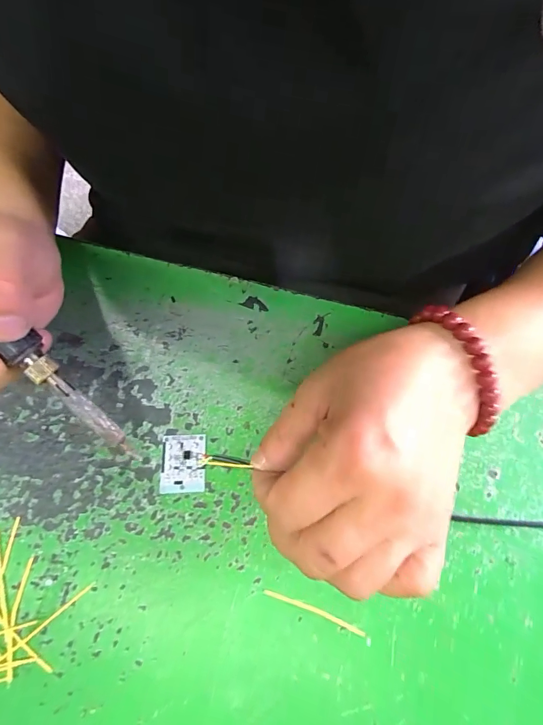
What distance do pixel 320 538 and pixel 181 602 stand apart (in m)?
0.097

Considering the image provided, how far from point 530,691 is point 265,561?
14.2 cm

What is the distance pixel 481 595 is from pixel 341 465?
0.133 metres

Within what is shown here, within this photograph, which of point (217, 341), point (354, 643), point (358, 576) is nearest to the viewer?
point (358, 576)

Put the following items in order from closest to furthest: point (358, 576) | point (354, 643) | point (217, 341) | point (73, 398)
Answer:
point (358, 576) → point (73, 398) → point (354, 643) → point (217, 341)

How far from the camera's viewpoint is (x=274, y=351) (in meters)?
0.250

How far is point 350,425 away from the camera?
148mm

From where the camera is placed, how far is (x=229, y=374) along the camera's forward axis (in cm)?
24.4

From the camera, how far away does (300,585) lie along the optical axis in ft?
0.667

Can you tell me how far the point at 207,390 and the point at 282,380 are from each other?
0.046m

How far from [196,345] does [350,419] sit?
0.429 feet

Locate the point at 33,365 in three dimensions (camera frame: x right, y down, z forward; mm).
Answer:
(-102, 1, 168)

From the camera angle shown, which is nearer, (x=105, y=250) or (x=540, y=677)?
(x=540, y=677)

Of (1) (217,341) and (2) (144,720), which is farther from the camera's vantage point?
(1) (217,341)

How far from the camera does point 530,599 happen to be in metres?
0.203

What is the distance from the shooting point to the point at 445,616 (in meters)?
0.200

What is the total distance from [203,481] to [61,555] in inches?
3.19

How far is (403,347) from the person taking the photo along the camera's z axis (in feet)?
0.564

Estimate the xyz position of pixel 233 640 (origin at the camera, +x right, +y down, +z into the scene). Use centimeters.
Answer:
(-1.9, 13.8, 19.4)

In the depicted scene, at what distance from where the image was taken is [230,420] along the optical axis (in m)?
0.234

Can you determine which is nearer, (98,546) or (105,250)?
(98,546)

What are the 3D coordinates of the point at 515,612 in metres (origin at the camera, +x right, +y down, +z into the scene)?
(0.125, 0.129, 0.201)

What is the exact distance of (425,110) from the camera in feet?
0.484
